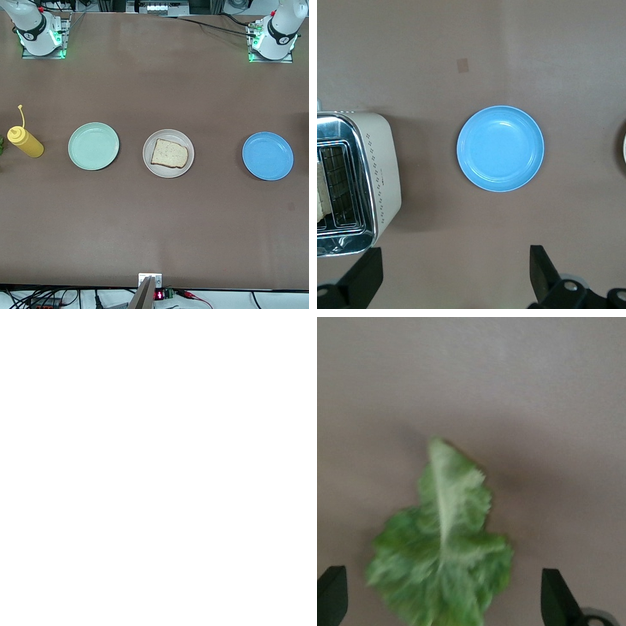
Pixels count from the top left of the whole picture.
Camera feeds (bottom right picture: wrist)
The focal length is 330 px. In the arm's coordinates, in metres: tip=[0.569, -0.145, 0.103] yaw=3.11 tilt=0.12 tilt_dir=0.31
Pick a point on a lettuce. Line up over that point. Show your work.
Lettuce: at (441, 569)
Spot straight below the gripper: (467, 513)
Offset right in the picture ≈ -0.022 m
Offset up in the picture ≈ -0.048 m
Picture right, in the arm's axes = (cos(yaw), sin(yaw)) = (cos(3.11), sin(3.11)) = (-1.000, 0.032)
Picture up, in the arm's axes = (-sin(yaw), cos(yaw)) = (-0.032, -1.000)
Move = offset right * picture right + offset up * picture up = -0.022 * (-1.000, 0.032) + (-0.048) * (-0.032, -1.000) = (0.024, 0.047) m
Target = tip + move = (0.569, -0.145) + (0.024, 0.047) = (0.593, -0.098) m
Length of the move = sqrt(0.024^2 + 0.047^2) = 0.053 m
Already lined up (within 0.02 m)? 0.053 >= 0.02, so no
